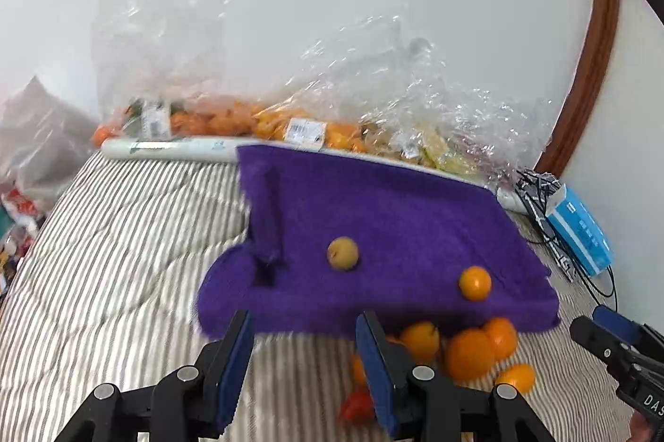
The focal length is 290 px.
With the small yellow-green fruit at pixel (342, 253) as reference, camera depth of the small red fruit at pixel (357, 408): closer.
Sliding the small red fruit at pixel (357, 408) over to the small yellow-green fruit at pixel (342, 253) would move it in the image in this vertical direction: up.
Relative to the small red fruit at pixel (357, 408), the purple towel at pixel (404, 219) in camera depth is farther.
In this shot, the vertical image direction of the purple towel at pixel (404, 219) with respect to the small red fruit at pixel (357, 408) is up.
